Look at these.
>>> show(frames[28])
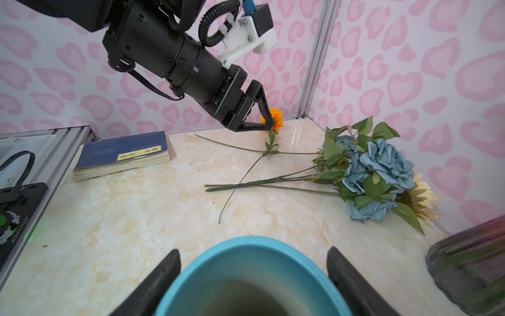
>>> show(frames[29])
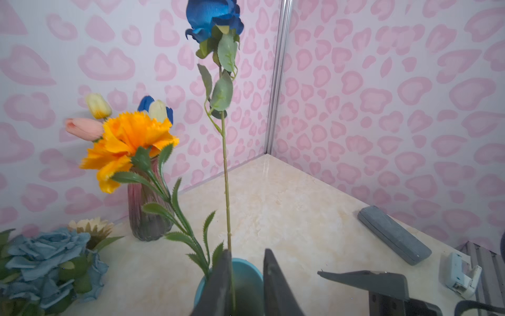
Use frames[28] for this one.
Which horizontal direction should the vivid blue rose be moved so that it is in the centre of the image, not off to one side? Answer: left
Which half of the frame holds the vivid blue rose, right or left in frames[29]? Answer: left
